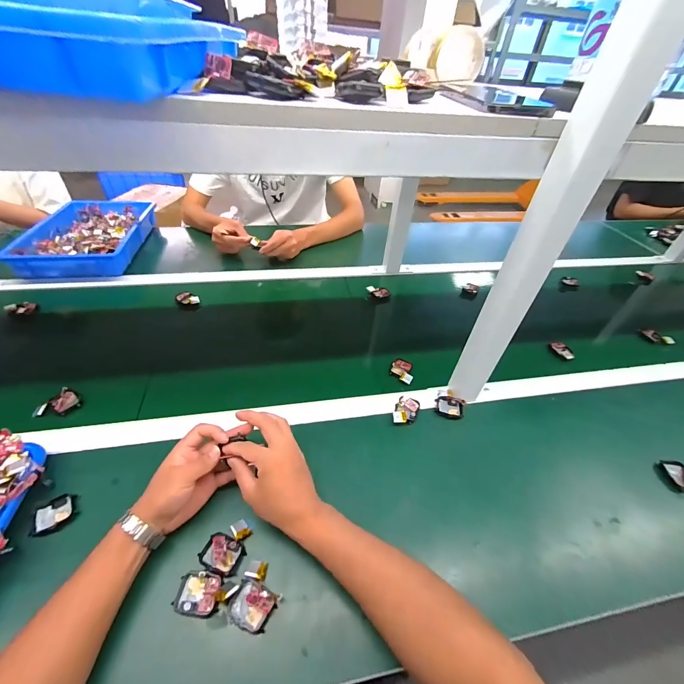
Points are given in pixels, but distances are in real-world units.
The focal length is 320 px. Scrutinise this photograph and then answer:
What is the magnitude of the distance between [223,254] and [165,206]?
1.652 m

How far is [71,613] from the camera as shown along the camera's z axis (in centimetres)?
30.3

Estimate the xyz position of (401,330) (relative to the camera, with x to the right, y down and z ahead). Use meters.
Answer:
(0.168, -0.032, 0.912)

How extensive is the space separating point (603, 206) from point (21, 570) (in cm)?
215.9

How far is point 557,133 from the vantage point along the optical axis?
1.068ft

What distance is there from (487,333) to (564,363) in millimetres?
311

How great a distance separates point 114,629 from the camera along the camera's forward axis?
12.66 inches

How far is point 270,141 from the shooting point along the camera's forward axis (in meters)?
0.288

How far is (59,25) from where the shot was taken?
7.31 inches

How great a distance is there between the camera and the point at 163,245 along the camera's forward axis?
982mm

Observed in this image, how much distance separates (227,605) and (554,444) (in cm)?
52.9

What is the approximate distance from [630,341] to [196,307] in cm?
99.6

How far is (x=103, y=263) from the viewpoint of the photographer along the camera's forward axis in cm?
75.1

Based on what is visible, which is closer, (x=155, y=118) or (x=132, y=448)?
(x=155, y=118)

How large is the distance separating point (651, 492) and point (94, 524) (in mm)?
782

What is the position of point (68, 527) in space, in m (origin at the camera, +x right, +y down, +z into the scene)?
(-0.345, 0.234, 0.405)

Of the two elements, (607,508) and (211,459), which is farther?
(607,508)

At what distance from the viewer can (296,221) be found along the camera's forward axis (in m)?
1.140

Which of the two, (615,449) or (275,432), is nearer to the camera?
(275,432)

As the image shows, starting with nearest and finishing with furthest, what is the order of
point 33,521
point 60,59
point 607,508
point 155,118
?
point 60,59
point 155,118
point 33,521
point 607,508

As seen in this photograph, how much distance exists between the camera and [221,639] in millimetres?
333

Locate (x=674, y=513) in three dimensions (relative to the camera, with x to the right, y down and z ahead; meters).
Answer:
(0.467, 0.240, 0.451)

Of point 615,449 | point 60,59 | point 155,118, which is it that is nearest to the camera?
point 60,59
